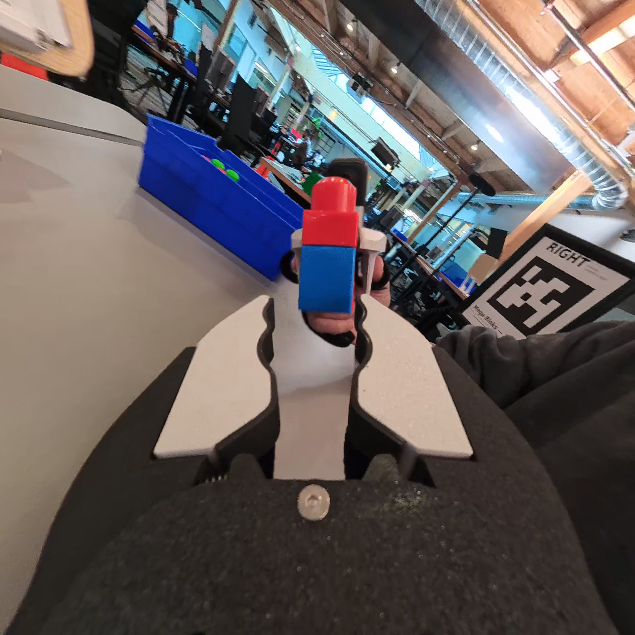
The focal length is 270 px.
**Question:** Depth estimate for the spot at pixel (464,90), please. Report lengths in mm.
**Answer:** 3309

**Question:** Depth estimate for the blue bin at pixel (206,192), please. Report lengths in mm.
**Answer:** 416

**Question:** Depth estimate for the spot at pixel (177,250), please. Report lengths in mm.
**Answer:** 367

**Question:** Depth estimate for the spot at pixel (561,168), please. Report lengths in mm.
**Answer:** 3523

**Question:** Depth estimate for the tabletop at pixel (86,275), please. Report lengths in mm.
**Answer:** 246

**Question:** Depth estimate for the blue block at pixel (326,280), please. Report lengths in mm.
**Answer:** 151

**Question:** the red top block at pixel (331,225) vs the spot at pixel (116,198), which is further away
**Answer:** spot at pixel (116,198)

